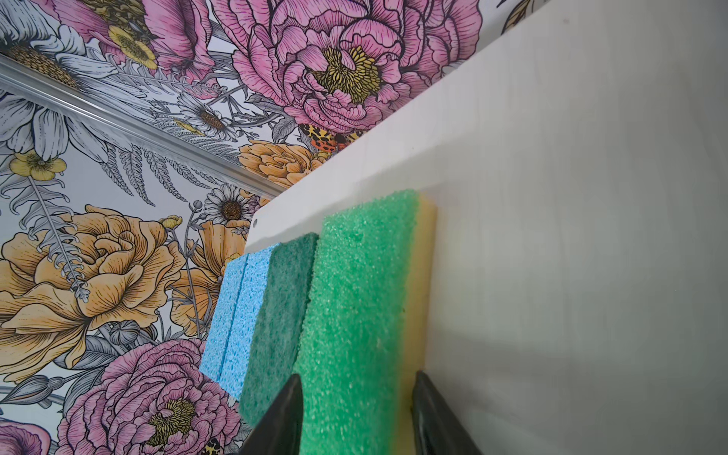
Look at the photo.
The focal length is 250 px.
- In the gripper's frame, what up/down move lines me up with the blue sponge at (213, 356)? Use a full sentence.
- For the arm to point straight at the blue sponge at (213, 356), its up/down shift in the tool frame is 13.4 cm down.
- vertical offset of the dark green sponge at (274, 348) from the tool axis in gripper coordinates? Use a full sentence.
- In gripper coordinates, the vertical correction needed to align with the dark green sponge at (274, 348) is 4.6 cm down.
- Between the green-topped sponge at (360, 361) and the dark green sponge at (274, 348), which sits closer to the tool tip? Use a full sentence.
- Between the green-topped sponge at (360, 361) and the dark green sponge at (274, 348), the end effector is closest to the green-topped sponge.
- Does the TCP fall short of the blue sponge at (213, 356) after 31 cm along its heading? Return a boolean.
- False
